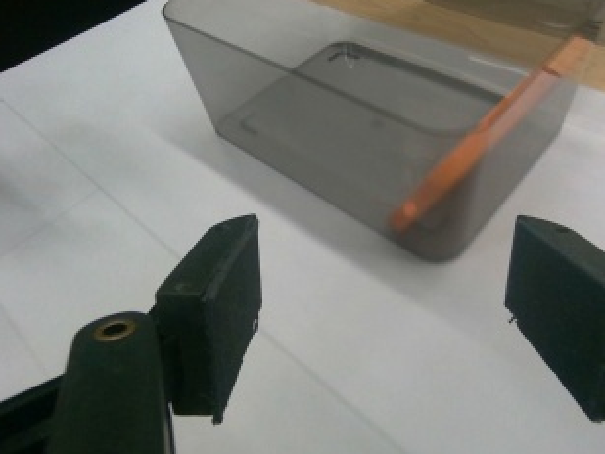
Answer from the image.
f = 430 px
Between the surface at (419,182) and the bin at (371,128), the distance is 36 mm.
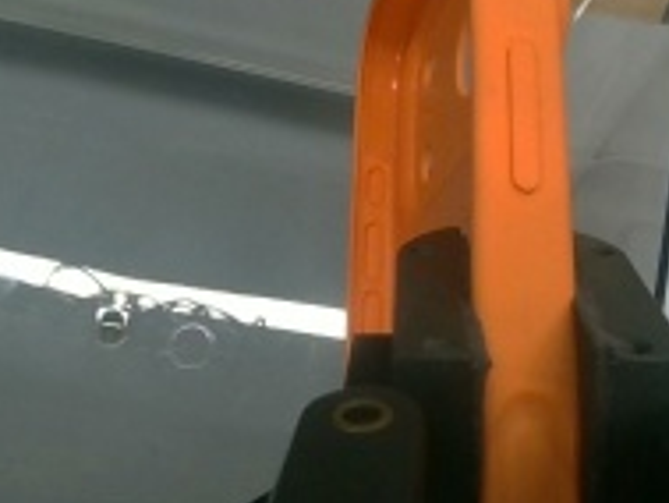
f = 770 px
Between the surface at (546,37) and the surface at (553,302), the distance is 33 mm.
